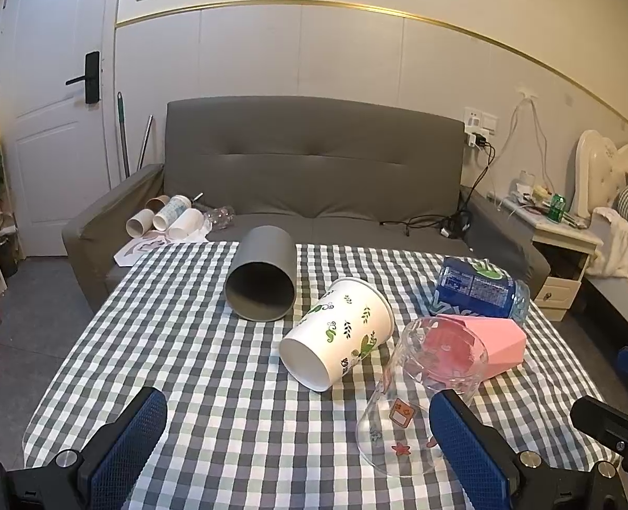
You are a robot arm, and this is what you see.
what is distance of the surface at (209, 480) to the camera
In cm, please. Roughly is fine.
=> 16 centimetres.
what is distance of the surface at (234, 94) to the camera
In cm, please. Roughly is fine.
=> 112 centimetres.
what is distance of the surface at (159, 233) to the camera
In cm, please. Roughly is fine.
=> 97 centimetres.
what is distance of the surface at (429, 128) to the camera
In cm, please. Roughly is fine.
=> 111 centimetres.
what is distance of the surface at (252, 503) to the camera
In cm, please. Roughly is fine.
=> 15 centimetres.
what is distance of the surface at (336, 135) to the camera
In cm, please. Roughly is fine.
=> 111 centimetres.
